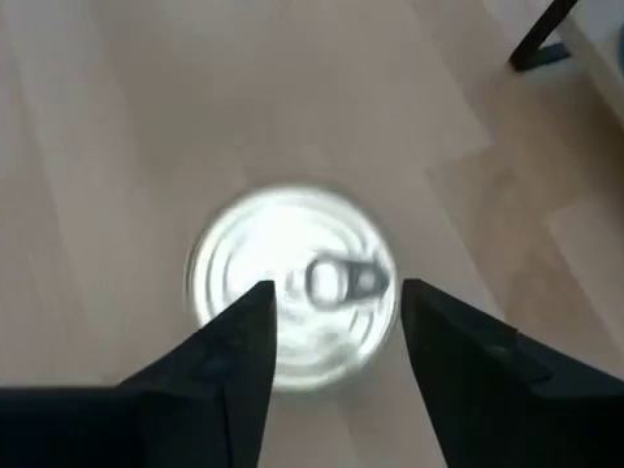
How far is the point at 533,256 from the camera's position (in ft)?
0.738

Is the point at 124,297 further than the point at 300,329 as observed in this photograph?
Yes

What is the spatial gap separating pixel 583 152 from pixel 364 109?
129 millimetres

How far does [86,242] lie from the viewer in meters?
0.199

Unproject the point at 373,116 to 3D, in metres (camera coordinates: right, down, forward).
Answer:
(0.035, -0.066, 0.240)

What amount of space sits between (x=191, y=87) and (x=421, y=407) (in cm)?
20.2

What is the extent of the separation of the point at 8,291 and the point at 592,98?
33.7cm

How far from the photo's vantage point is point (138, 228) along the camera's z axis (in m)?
0.204

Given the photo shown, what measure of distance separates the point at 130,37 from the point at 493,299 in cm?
24.4

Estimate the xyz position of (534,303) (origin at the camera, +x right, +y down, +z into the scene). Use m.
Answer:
(0.112, 0.035, 0.217)

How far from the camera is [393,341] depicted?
0.202 meters

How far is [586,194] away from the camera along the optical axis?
0.789 feet

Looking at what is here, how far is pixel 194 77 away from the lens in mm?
234

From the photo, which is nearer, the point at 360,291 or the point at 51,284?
the point at 360,291

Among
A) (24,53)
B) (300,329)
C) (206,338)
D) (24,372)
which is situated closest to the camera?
(206,338)

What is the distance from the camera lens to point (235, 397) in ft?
0.224

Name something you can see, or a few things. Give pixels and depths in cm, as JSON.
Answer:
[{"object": "lid", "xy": [290, 286], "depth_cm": 15.4}]

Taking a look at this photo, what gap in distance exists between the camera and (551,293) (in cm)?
22.0
